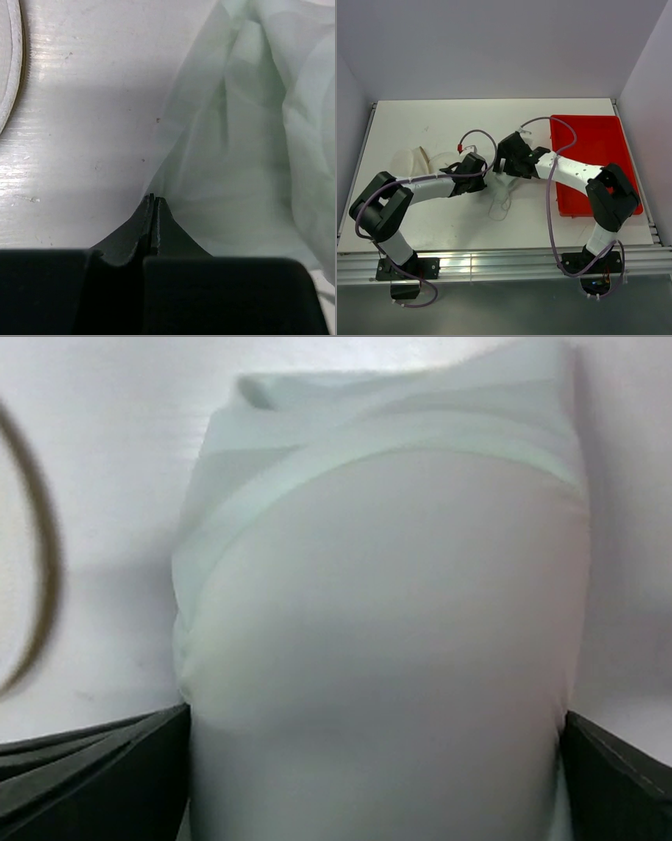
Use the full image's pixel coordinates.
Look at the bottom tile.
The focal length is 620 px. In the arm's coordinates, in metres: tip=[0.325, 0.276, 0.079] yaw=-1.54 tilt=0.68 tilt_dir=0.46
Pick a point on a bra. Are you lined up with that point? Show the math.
Bra: at (380, 589)
Where the gripper would land if lowered straight down: (370, 724)
Gap right in the image: about 0.007 m
Gap up in the image: about 0.035 m
Image right, in the arm's axes = (cos(yaw), sin(yaw)) = (cos(-1.54), sin(-1.54)) = (0.031, -1.000)
Image up, in the arm's axes = (-sin(yaw), cos(yaw)) = (1.000, 0.031)
Move = gap right * image right + gap up * image up = 0.007 * (0.031, -1.000) + 0.035 * (1.000, 0.031) = (0.035, -0.006) m
Goal = tip + move = (0.325, 0.276) + (0.035, -0.006) = (0.360, 0.270) m
Length of the move = sqrt(0.035^2 + (-0.006)^2) = 0.036 m
Lined up (within 0.02 m)? 0.036 >= 0.02, so no
